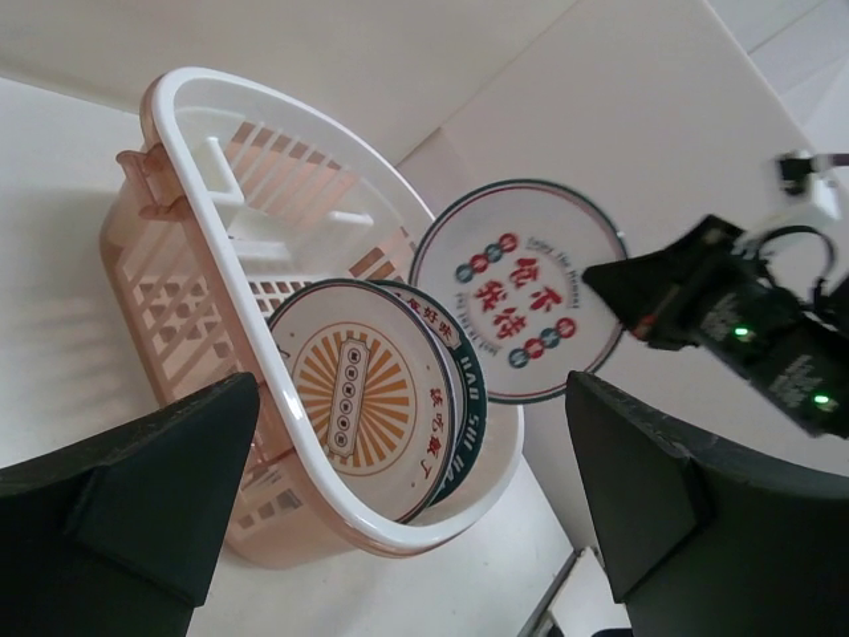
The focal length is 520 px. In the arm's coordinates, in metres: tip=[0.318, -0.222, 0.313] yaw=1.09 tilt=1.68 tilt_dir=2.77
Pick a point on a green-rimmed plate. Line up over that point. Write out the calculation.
Green-rimmed plate: at (467, 400)
Spot straight below the gripper: (37, 636)
Gap right in the image ~ 0.152 m
Gap up in the image ~ 0.143 m
Image right, in the arm's axes = (cos(yaw), sin(yaw)) = (cos(1.09), sin(1.09)) = (0.462, 0.887)
Image up, in the arm's axes = (-sin(yaw), cos(yaw)) = (-0.887, 0.462)
Move = gap right * image right + gap up * image up = 0.152 * (0.462, 0.887) + 0.143 * (-0.887, 0.462) = (-0.057, 0.201) m
Goal = tip + move = (0.318, -0.222) + (-0.057, 0.201) = (0.261, -0.021) m
Length of the move = sqrt((-0.057)**2 + 0.201**2) = 0.209 m
Lined up before the move (within 0.02 m)? 0.209 >= 0.02, so no
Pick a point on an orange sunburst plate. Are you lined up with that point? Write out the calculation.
Orange sunburst plate: at (352, 400)
Spot straight below the gripper: (37, 636)
Gap right in the image ~ 0.107 m
Gap up in the image ~ 0.165 m
Image right, in the arm's axes = (cos(yaw), sin(yaw)) = (cos(1.09), sin(1.09)) = (0.462, 0.887)
Image up, in the arm's axes = (-sin(yaw), cos(yaw)) = (-0.887, 0.462)
Move = gap right * image right + gap up * image up = 0.107 * (0.462, 0.887) + 0.165 * (-0.887, 0.462) = (-0.097, 0.171) m
Goal = tip + move = (0.318, -0.222) + (-0.097, 0.171) = (0.221, -0.051) m
Length of the move = sqrt((-0.097)**2 + 0.171**2) = 0.197 m
Lined up (within 0.02 m)? 0.197 >= 0.02, so no
